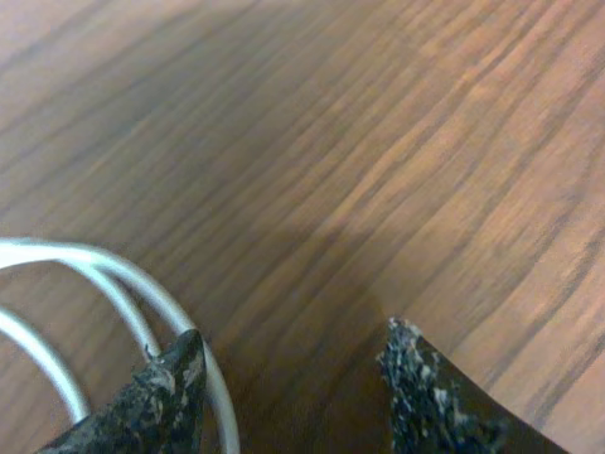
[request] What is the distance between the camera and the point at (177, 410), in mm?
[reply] It's roughly 73 mm from the lens.
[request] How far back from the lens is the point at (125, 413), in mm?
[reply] The camera is 60 mm from the point at (125, 413).
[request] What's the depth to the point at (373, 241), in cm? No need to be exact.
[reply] Its depth is about 11 cm.
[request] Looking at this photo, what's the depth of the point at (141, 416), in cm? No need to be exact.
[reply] The point at (141, 416) sits about 6 cm away.
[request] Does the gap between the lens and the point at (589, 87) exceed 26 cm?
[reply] No.
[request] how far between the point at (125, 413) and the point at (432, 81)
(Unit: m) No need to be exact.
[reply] Just about 0.12 m.
